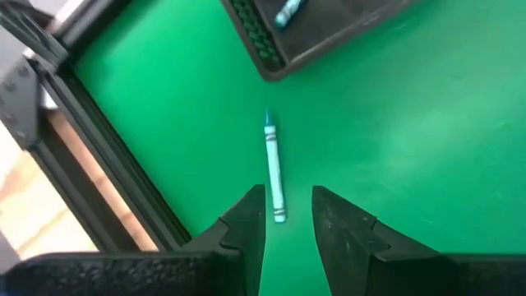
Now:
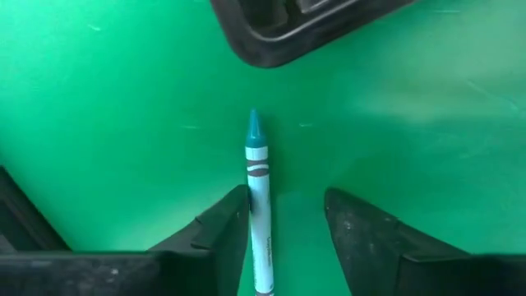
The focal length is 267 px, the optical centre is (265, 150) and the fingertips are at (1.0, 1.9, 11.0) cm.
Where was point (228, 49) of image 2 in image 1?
[254, 71]
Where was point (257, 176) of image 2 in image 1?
[270, 140]
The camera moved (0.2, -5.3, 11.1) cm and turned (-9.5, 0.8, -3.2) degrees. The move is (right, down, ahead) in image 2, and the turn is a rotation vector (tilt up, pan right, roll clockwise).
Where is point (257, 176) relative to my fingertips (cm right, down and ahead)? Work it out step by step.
In image 1: (270, 140)
Lens distortion: small
Without the rotation = (270, 140) rotated by (9.5, -0.8, 3.2) degrees = (268, 95)
Disparity in y = 95 - 176 = -81 px
Pixels from centre = 95 - 150 = -55 px
Depth = (focal length * move down - pixels from centre * move ahead) / disparity = (267 * (-5.3) - (-55) * 11.1) / (-81) = (-1415.1 - (-610.5)) / (-81) = -804.6 / (-81) = 9.9 cm
Right of the camera = (x - centre x) * depth / focal length = (257 - 265) * 9.9 / 267 = -0.3 cm
Down from the camera = (y - centre y) * depth / focal length = (176 - 150) * 9.9 / 267 = 1.0 cm
Offset = (right, down, depth) - fingertips = (-0.3, 1.0, 9.9) - (1.0, 1.9, 11.0) = (-1.3, -0.9, -1.1) cm
Is that point where the fingertips would close? maybe
